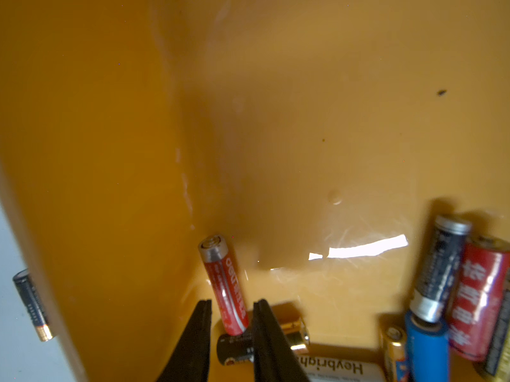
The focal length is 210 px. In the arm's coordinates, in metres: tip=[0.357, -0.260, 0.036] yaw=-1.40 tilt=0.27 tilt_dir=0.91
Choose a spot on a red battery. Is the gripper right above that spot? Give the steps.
Red battery: at (223, 281)
Going straight down, the gripper lands at: (238, 288)
Error right in the image ≈ -0.006 m
Error up in the image ≈ 0.005 m
Image right, in the arm's axes = (cos(yaw), sin(yaw)) = (cos(-1.40), sin(-1.40)) = (0.170, -0.985)
Image up, in the arm's axes = (-sin(yaw), cos(yaw)) = (0.985, 0.170)
Move = error right * image right + error up * image up = -0.006 * (0.170, -0.985) + 0.005 * (0.985, 0.170) = (0.004, 0.007) m
Target = tip + move = (0.357, -0.260) + (0.004, 0.007) = (0.361, -0.253) m
Distance to move = sqrt(0.004^2 + 0.007^2) = 0.008 m
Lined up (within 0.02 m)? 0.008 < 0.02, so yes
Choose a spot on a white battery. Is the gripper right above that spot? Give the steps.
White battery: at (338, 369)
Going straight down, the gripper lands at: (238, 288)
Error right in the image ≈ 0.051 m
Error up in the image ≈ -0.038 m
Image right, in the arm's axes = (cos(yaw), sin(yaw)) = (cos(-1.40), sin(-1.40)) = (0.170, -0.985)
Image up, in the arm's axes = (-sin(yaw), cos(yaw)) = (0.985, 0.170)
Move = error right * image right + error up * image up = 0.051 * (0.170, -0.985) + (-0.038) * (0.985, 0.170) = (-0.029, -0.057) m
Target = tip + move = (0.357, -0.260) + (-0.029, -0.057) = (0.328, -0.317) m
Distance to move = sqrt((-0.029)^2 + (-0.057)^2) = 0.064 m
Lined up (within 0.02 m)? 0.064 >= 0.02, so no
